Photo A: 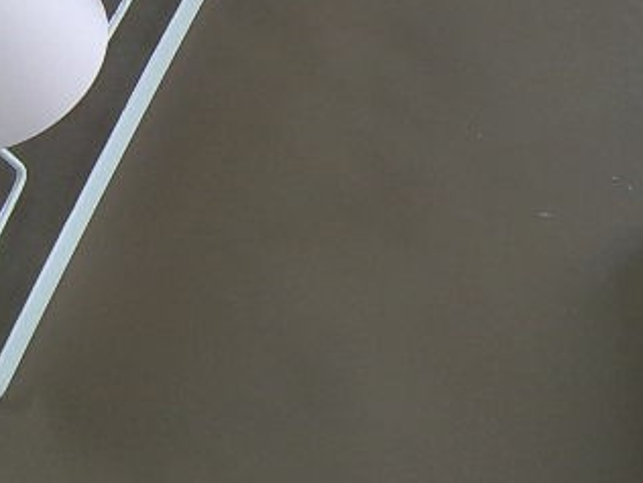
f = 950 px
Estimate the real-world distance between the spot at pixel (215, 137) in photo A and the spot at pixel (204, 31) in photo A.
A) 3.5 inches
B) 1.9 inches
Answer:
B
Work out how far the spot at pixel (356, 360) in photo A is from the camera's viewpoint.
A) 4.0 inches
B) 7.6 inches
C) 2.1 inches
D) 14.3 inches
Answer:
D
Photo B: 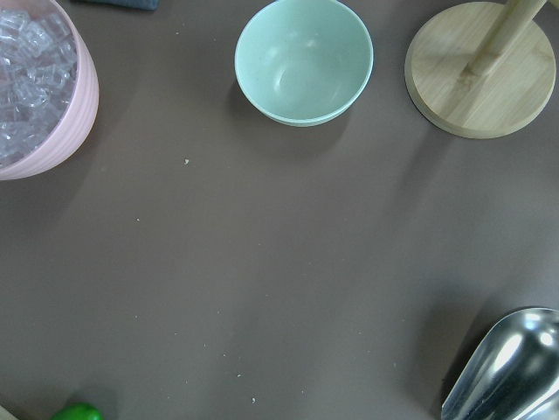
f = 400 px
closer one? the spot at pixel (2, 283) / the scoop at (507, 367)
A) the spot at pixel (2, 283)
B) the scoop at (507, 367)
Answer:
B
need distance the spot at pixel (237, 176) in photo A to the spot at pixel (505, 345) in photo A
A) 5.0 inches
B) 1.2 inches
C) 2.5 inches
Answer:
A
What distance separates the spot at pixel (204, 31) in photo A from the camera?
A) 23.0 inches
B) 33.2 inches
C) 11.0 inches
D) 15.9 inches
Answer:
D
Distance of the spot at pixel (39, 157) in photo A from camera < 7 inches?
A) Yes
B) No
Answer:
B
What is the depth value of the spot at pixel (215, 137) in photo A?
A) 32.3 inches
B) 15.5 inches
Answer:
B
